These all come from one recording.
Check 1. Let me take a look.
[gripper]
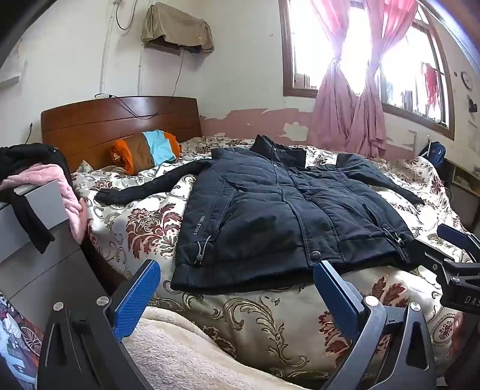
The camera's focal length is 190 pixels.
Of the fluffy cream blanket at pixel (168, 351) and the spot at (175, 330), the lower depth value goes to the fluffy cream blanket at pixel (168, 351).
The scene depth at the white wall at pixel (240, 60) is 51.6 inches.
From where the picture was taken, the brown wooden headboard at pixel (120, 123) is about 37.0 inches away.
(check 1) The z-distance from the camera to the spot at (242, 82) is 55.6 inches.
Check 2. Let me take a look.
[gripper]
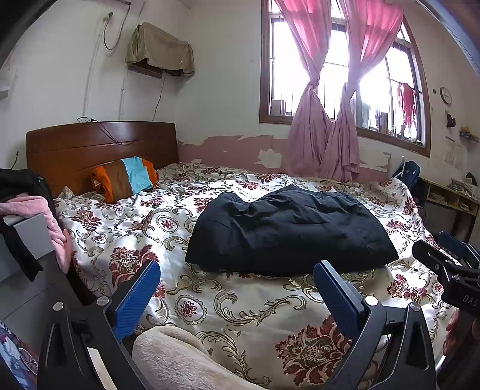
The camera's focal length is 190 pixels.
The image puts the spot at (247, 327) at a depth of 11.3 inches.
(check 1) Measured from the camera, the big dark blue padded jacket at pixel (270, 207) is 13.2 inches away.
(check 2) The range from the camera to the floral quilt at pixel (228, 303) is 12.8 inches.
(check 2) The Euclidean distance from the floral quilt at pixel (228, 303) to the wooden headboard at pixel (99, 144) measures 48.1 inches.
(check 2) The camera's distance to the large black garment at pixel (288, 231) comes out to 15.3 inches.
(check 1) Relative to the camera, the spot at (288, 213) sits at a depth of 12.2 inches.
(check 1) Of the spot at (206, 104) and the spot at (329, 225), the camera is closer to the spot at (329, 225).
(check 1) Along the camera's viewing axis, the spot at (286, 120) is 55.7 inches out.
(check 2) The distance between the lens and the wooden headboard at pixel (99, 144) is 36.1 inches.
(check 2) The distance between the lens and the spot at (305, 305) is 11.4 inches.
